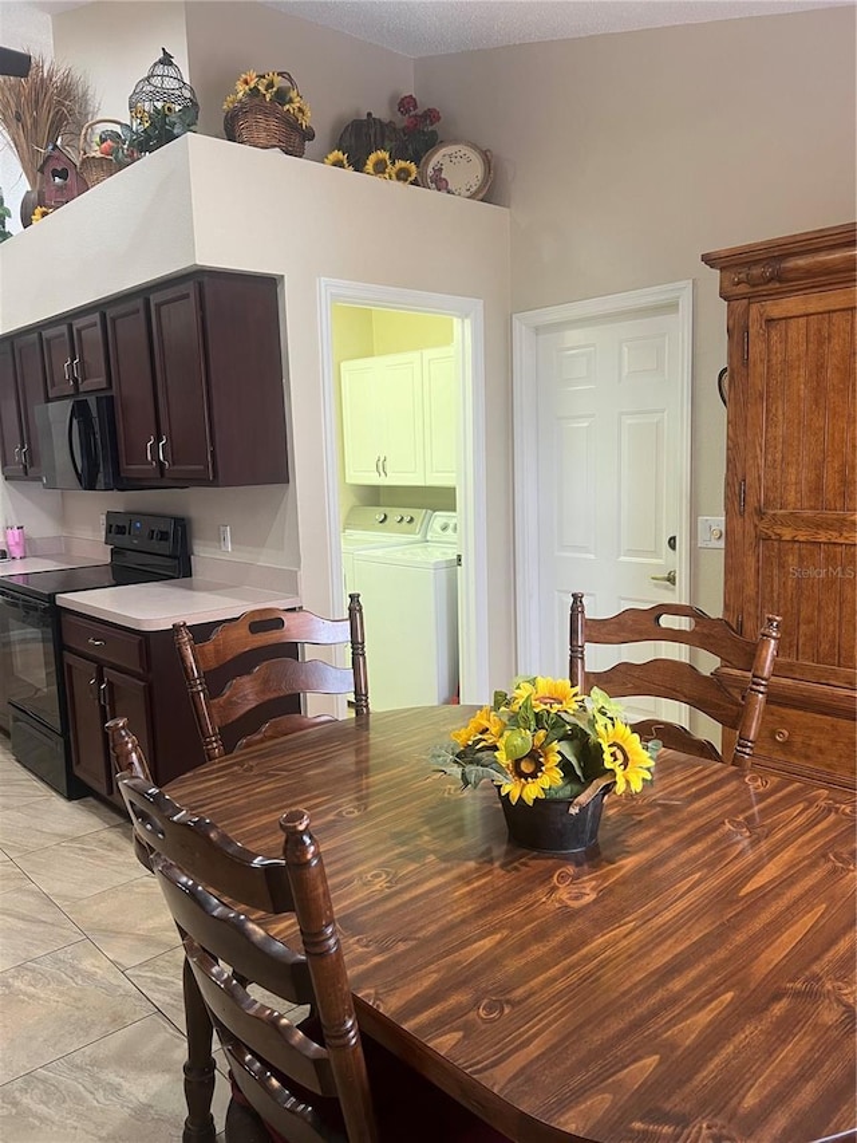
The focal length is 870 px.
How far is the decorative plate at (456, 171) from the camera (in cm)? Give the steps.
Endpoints: (418, 171), (493, 171)
True size ~ 32.0 cm
Apparent size = 493 - 418 = 75 px
Distance from the camera = focal length * true size / apparent size = 870 * 32.0 / 75 = 371.2 cm
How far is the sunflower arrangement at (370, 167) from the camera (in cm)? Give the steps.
Endpoints: (326, 155), (418, 178)
True size ~ 38.4 cm
Apparent size = sqrt((418 - 326)**2 + (178 - 155)**2) = 95 px
Distance from the camera = focal length * true size / apparent size = 870 * 38.4 / 95 = 351.7 cm
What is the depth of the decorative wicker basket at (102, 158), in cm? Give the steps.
Endpoints: (99, 117), (95, 187)
True size ~ 29.3 cm
Apparent size = sqrt((99 - 95)**2 + (187 - 117)**2) = 70 px
Distance from the camera = focal length * true size / apparent size = 870 * 29.3 / 70 = 364.2 cm
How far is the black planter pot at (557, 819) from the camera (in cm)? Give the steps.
Endpoints: (501, 808), (604, 805)
True size ~ 16.3 cm
Apparent size = sqrt((604 - 501)**2 + (808 - 805)**2) = 103 px
Distance from the camera = focal length * true size / apparent size = 870 * 16.3 / 103 = 137.7 cm
